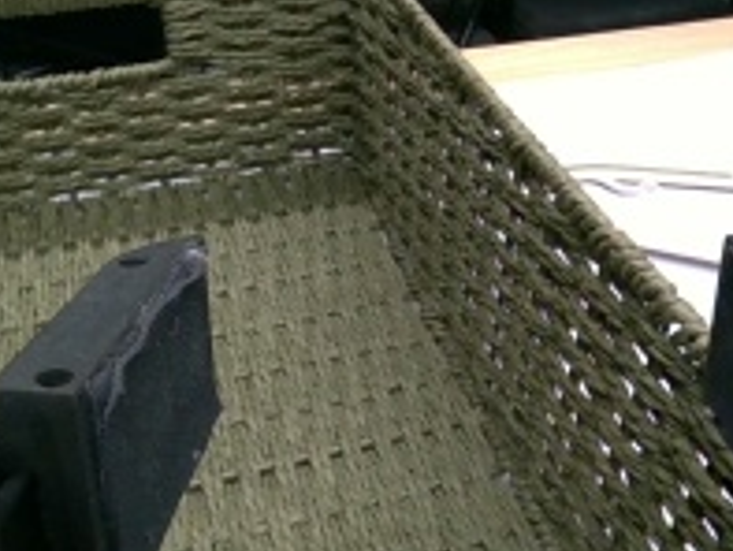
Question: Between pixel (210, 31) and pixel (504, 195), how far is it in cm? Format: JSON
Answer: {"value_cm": 18.8}

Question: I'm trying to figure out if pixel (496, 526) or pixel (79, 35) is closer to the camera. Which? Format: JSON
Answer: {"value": "pixel (496, 526)"}

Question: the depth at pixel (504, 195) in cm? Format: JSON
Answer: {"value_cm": 24.7}

